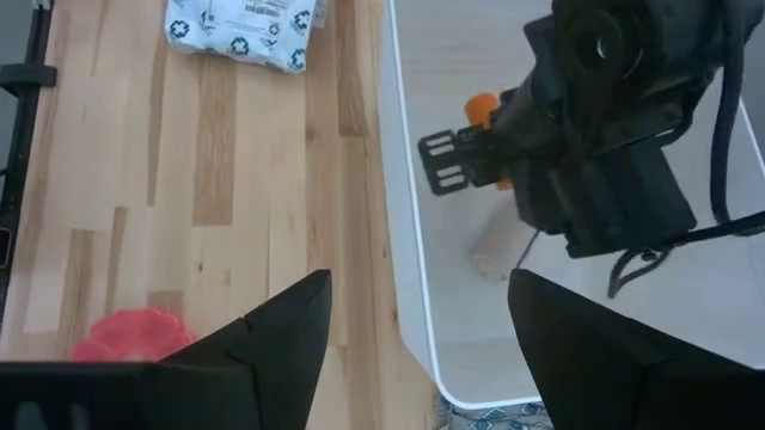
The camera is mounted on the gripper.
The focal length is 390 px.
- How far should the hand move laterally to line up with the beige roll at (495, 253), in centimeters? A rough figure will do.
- 12 cm right
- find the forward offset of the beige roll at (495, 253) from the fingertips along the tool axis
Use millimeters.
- 318 mm
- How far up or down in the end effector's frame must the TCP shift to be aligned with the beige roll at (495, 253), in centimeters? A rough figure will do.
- 15 cm down
